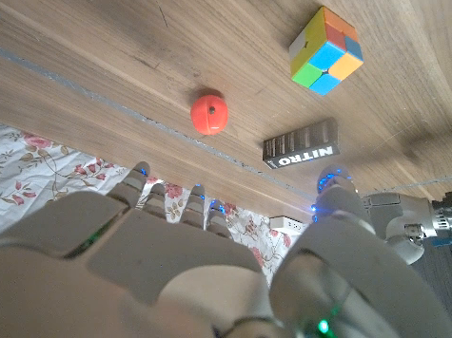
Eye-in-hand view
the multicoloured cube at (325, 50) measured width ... 66 mm
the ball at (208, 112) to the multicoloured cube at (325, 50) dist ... 160 mm
